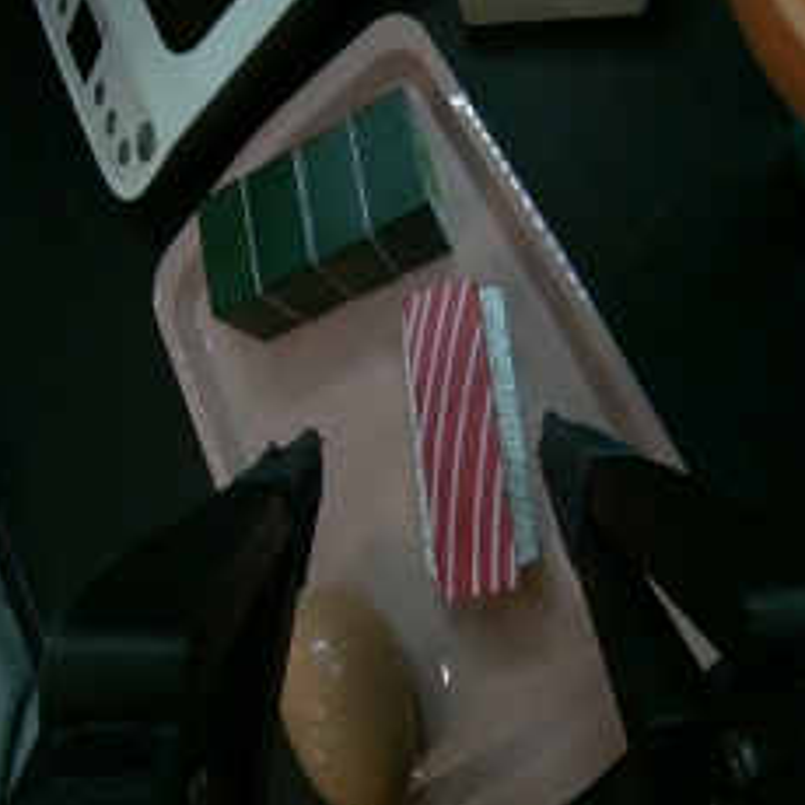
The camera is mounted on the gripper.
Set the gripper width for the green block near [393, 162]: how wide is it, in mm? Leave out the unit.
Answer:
22
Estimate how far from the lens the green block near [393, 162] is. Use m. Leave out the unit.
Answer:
0.180
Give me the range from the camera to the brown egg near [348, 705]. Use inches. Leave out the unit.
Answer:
6.4
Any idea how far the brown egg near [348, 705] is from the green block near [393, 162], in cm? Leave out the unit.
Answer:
12.8
